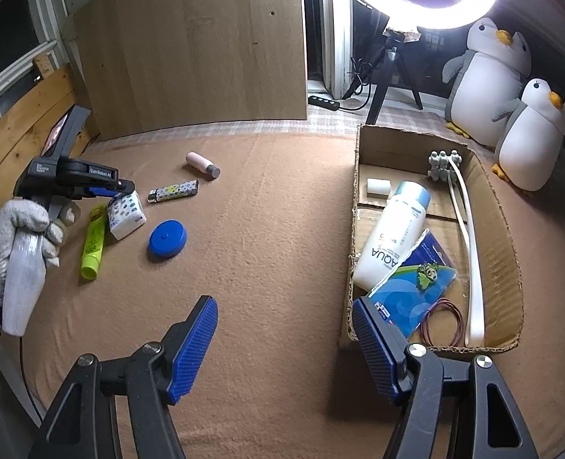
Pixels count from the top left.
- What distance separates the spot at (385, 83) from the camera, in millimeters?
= 343
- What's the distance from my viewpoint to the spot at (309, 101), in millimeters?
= 463
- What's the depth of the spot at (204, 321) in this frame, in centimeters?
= 9.7
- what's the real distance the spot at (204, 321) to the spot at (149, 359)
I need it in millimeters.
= 34
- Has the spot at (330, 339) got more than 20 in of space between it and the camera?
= no
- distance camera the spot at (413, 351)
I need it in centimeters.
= 6.8
